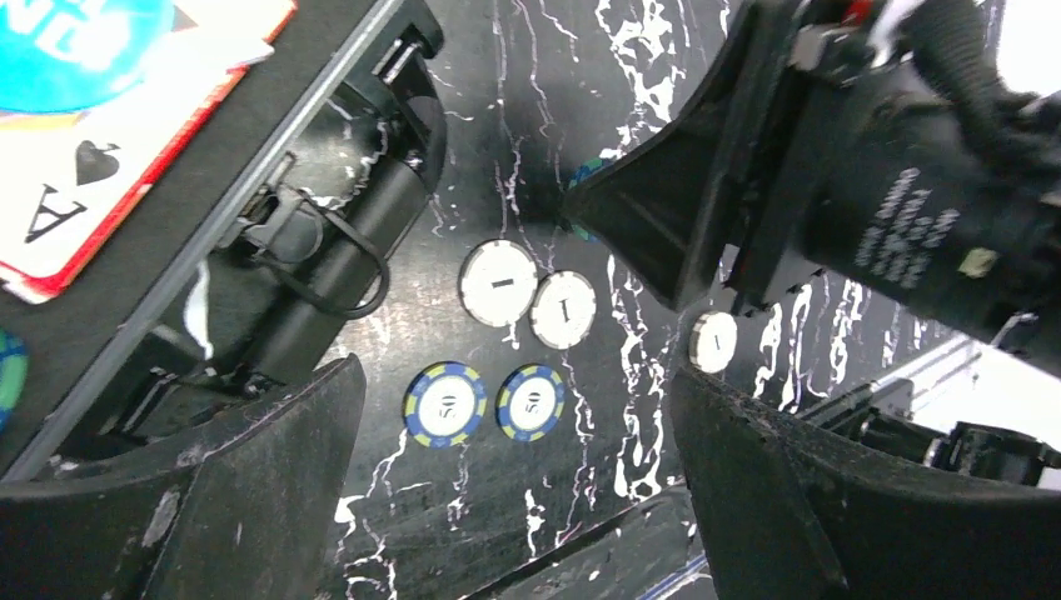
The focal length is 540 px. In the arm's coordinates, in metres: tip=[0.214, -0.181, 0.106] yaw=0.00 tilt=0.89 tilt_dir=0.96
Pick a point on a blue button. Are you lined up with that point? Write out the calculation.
Blue button: pixel (75, 43)
Going straight down, the gripper lands at: (384, 313)
Offset right in the picture ≈ -0.087 m
Offset up in the picture ≈ 0.075 m
Picture right, in the arm's axes = (cos(yaw), sin(yaw)) = (cos(0.00), sin(0.00)) = (1.000, 0.000)
Picture up, in the arm's axes = (-sin(yaw), cos(yaw)) = (0.000, 1.000)
Move = offset right × picture right + offset up × picture up = -0.087 × (1.000, 0.000) + 0.075 × (0.000, 1.000) = (-0.087, 0.075) m
New position = tip + move = (0.214, -0.181) + (-0.087, 0.075) = (0.127, -0.106) m
Length of the move = √((-0.087)² + 0.075²) = 0.115 m
Lined up (within 0.02 m)? 0.115 ≥ 0.02, so no
